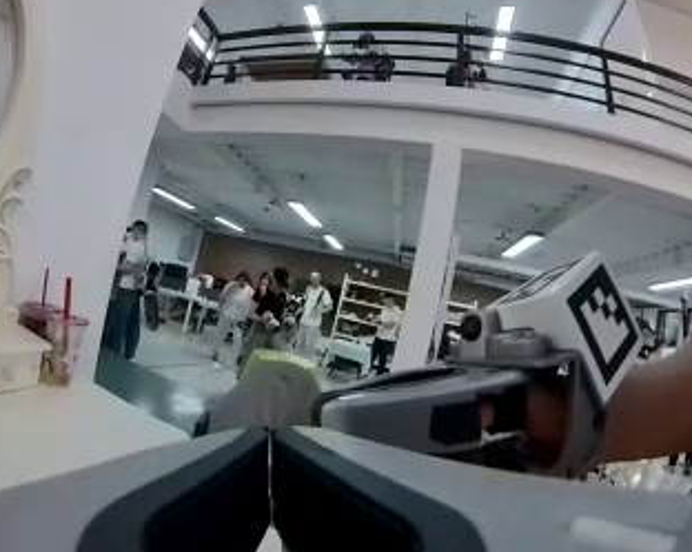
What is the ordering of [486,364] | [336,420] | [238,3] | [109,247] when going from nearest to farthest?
[336,420], [486,364], [109,247], [238,3]

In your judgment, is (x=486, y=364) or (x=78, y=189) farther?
(x=78, y=189)

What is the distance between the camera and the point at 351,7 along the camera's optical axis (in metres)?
3.784

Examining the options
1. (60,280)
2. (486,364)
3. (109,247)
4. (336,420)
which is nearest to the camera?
(336,420)

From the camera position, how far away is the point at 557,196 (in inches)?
142.02

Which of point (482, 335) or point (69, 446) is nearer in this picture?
point (482, 335)

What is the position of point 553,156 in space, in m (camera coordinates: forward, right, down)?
(2.461, 1.658, -0.908)

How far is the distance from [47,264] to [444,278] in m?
2.334

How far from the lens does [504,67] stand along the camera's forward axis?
2.926 metres

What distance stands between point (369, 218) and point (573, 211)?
2.505 meters

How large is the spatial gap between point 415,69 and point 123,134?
3.009 metres

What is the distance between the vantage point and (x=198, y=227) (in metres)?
4.438

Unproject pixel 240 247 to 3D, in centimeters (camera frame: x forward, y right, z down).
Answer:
(464.2, -150.5, -41.9)

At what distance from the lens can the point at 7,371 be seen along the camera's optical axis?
384 mm

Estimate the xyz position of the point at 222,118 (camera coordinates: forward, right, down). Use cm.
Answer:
(290.1, -114.5, -154.6)

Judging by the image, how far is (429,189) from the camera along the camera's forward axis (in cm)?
251.8

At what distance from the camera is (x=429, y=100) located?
2.570 m

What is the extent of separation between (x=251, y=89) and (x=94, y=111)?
103.17 inches

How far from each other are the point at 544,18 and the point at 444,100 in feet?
9.782

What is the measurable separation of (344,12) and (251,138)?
2.555 m

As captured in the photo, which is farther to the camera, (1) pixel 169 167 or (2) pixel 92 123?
(1) pixel 169 167

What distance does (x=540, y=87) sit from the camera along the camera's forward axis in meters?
2.835

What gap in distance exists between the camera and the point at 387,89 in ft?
8.621
